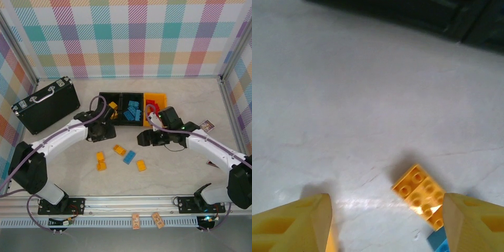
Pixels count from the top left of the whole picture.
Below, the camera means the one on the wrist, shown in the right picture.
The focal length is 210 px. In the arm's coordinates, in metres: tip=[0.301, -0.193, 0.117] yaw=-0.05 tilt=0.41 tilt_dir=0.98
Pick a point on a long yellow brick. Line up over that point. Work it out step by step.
Long yellow brick: at (422, 195)
Spot straight below the gripper: (361, 154)
Error right in the picture ≈ 0.052 m
Error up in the picture ≈ -0.035 m
Picture right, in the arm's axes = (cos(yaw), sin(yaw)) = (cos(-0.05), sin(-0.05)) = (0.999, -0.050)
Picture up, in the arm's axes = (-sin(yaw), cos(yaw)) = (0.050, 0.999)
Move = error right × picture right + error up × picture up = 0.052 × (0.999, -0.050) + (-0.035) × (0.050, 0.999) = (0.050, -0.038) m
New position = tip + move = (0.301, -0.193) + (0.050, -0.038) = (0.351, -0.231) m
Length of the move = √(0.050² + (-0.038)²) = 0.063 m
Lined up before moving (within 0.02 m)? 0.063 ≥ 0.02, so no
